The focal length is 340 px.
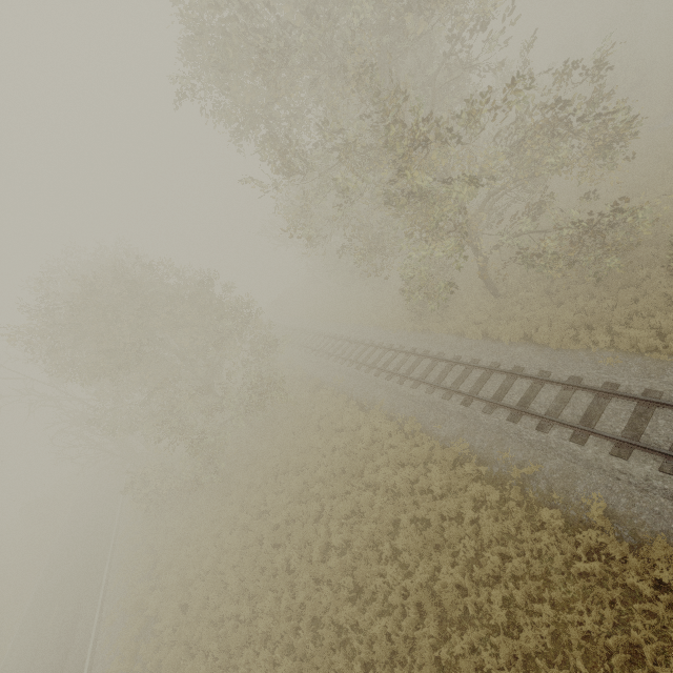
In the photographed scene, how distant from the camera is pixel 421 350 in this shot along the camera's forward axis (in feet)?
60.6

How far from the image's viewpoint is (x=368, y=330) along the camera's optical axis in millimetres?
24594

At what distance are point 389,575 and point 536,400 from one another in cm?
773

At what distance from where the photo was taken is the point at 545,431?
10859 millimetres

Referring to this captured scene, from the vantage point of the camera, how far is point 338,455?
1641 cm

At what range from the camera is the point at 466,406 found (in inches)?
536

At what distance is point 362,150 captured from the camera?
1366 centimetres

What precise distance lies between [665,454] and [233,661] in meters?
14.9

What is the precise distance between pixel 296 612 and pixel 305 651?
3.79 ft

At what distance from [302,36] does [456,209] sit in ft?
22.5

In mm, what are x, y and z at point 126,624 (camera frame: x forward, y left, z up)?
(16344, 10189, -13969)

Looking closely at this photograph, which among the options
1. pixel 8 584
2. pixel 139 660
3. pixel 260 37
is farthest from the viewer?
pixel 8 584

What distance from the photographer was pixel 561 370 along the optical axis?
12.3m

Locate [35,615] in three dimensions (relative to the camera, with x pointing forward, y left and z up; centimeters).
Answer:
(2192, 1963, -1819)

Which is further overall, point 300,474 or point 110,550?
point 110,550

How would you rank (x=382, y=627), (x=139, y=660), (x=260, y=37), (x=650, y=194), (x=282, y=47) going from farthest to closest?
(x=650, y=194)
(x=139, y=660)
(x=282, y=47)
(x=260, y=37)
(x=382, y=627)

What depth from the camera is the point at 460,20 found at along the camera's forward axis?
1121cm

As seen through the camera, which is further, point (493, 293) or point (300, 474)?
point (493, 293)

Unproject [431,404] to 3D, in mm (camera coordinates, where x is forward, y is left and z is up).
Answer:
(14992, -4240, -3022)

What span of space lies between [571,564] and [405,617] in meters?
4.85

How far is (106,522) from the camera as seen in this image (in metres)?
26.5

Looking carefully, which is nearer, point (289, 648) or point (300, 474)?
point (289, 648)
